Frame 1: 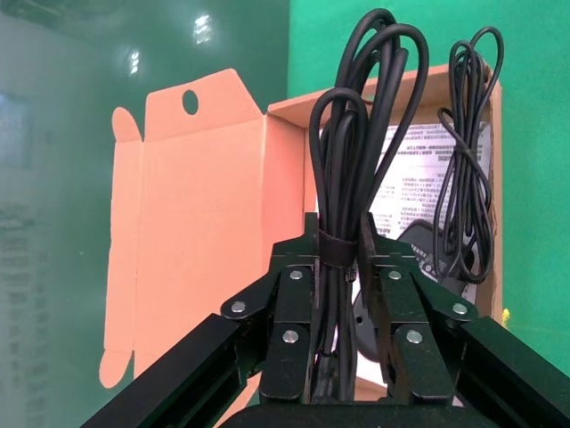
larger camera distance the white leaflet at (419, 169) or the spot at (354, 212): The white leaflet at (419, 169)
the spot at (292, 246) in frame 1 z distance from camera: 14 cm
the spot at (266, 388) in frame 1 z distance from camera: 8 cm
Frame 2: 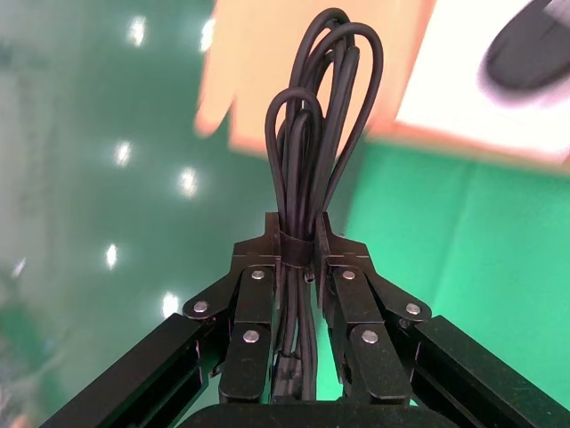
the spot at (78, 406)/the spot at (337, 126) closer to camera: The spot at (78, 406)
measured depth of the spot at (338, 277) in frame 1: 15 cm
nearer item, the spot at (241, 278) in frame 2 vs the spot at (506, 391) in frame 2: The spot at (506, 391) in frame 2
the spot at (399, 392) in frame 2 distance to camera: 8 cm
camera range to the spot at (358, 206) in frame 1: 15 cm
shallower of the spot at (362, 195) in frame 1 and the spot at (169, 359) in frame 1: The spot at (169, 359) in frame 1
